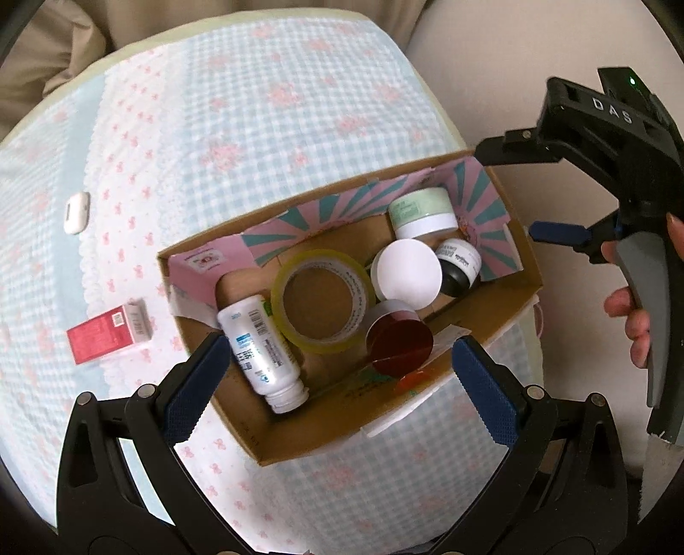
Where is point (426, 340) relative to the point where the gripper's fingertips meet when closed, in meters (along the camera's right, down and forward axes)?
(0.060, 0.019, 0.048)

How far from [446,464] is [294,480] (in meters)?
0.181

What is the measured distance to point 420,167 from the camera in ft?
0.687

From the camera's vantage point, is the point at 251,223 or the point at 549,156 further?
the point at 251,223

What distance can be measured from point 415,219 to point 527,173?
376 millimetres

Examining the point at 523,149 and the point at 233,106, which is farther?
the point at 233,106

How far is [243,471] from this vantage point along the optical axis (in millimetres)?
196

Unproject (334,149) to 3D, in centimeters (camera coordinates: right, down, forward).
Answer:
(-1.1, -14.1, 29.9)

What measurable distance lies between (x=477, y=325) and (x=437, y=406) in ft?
0.385

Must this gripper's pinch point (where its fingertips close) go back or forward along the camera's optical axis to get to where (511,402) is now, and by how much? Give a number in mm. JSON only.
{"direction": "back", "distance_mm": 71}

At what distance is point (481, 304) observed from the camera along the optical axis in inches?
9.60

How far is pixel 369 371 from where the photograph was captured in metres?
0.227

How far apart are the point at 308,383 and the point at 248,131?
29.5 centimetres

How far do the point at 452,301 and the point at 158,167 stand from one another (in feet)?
1.264

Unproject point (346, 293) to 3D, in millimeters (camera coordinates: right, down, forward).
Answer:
(3, 27, 258)

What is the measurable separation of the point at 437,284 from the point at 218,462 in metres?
0.287

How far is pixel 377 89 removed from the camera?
0.342 metres

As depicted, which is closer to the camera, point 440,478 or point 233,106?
point 440,478

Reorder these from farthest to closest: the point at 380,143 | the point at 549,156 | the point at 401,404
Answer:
the point at 380,143 → the point at 401,404 → the point at 549,156

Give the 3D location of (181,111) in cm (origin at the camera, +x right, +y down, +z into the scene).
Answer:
(-22.5, -21.5, 27.0)

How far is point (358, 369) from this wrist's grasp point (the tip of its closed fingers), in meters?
0.131

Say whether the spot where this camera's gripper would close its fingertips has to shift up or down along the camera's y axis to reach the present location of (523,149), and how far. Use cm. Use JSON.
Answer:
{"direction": "up", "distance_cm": 9.3}

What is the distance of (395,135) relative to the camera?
1.057ft

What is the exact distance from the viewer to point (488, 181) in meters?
0.219

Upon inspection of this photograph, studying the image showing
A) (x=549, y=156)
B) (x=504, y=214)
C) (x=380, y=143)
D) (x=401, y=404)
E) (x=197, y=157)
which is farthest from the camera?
(x=380, y=143)

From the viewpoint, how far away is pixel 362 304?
0.234 m

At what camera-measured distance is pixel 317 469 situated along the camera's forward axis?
21.3 cm
